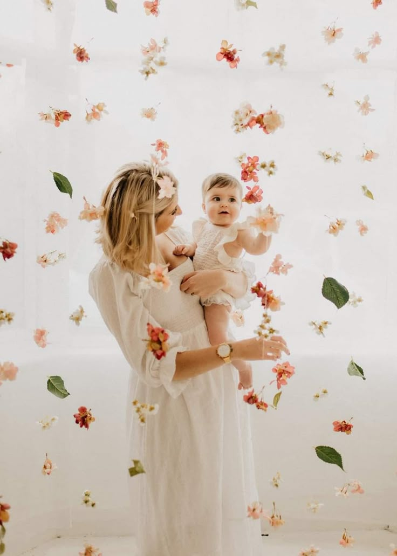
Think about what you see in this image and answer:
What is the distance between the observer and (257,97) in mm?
1804

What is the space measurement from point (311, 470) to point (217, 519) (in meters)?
0.64

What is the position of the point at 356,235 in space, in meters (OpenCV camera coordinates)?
(0.57, -0.15, 1.98)

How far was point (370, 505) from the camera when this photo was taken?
208 cm

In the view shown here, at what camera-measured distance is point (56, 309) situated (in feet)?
6.29

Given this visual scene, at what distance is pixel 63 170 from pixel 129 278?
0.63 meters

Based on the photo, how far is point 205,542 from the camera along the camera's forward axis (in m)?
1.51

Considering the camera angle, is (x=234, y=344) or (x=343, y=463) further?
(x=343, y=463)

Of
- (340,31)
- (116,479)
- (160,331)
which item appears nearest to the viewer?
(160,331)

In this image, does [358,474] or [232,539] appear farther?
[358,474]

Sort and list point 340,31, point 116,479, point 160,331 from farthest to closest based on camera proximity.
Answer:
point 116,479, point 340,31, point 160,331

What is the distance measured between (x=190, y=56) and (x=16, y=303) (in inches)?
39.8

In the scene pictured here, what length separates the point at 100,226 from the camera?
149 centimetres

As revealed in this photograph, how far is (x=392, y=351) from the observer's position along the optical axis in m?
2.02

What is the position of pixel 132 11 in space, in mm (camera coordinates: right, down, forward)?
(-208, -837, 1728)

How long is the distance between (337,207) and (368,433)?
86cm

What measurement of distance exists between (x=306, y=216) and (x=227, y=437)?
794 millimetres

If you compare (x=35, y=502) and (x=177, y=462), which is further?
(x=35, y=502)

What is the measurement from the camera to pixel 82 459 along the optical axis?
2.00m

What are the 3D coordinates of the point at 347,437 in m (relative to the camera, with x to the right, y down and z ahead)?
(0.56, 0.60, 2.07)

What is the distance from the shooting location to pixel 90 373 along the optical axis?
6.50ft

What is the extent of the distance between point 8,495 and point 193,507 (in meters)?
0.76

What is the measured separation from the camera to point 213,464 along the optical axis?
4.95 ft
